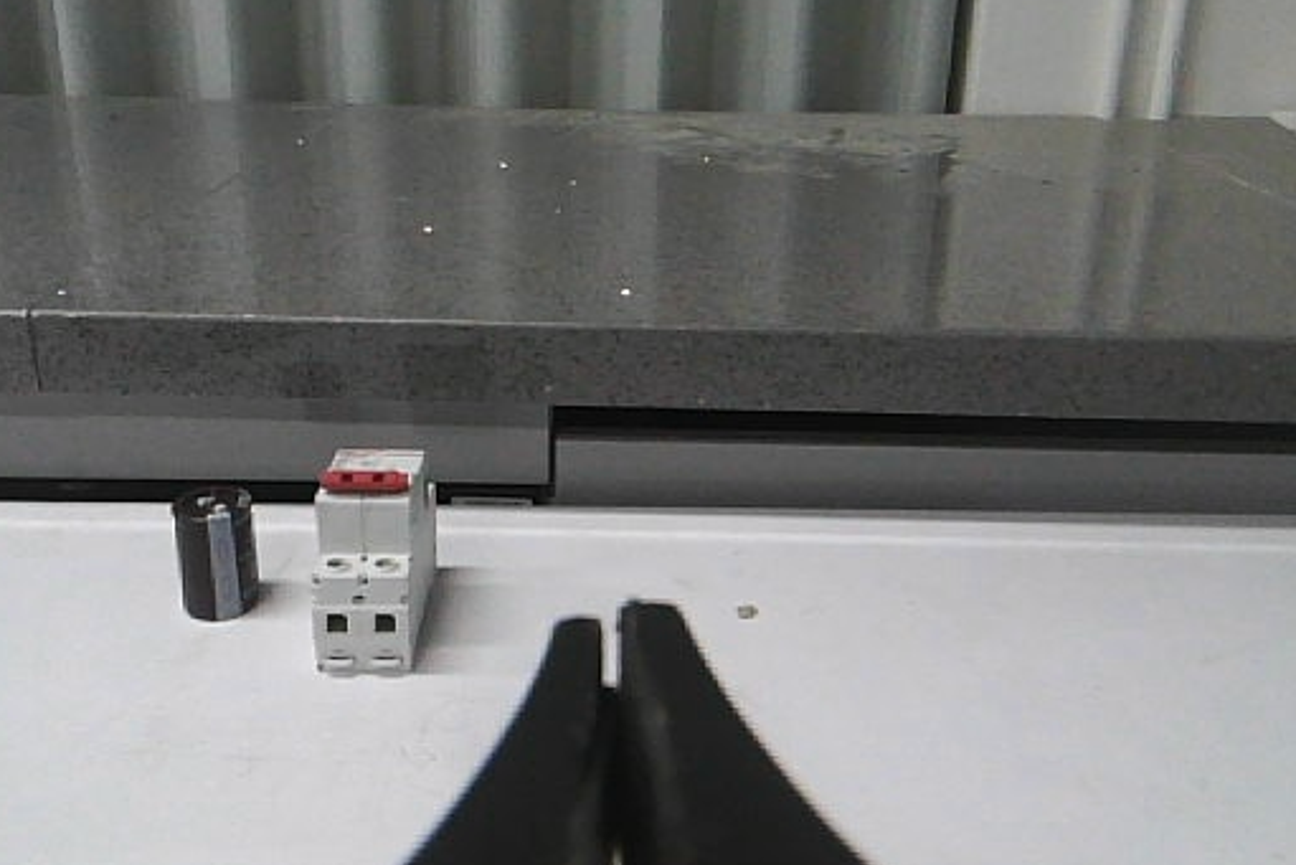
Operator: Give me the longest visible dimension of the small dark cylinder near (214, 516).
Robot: 5.2 centimeters
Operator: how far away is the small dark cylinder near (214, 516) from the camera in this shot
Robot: 48.4 centimeters
